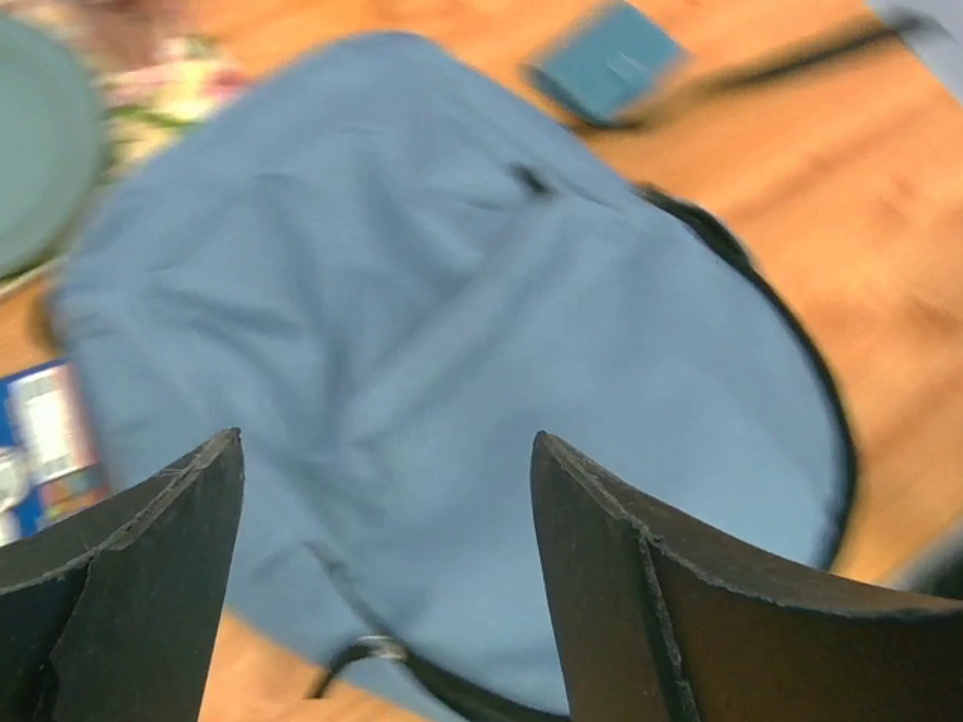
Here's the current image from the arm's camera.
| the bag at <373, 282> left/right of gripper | Left |
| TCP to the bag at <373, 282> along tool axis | 20.5cm |
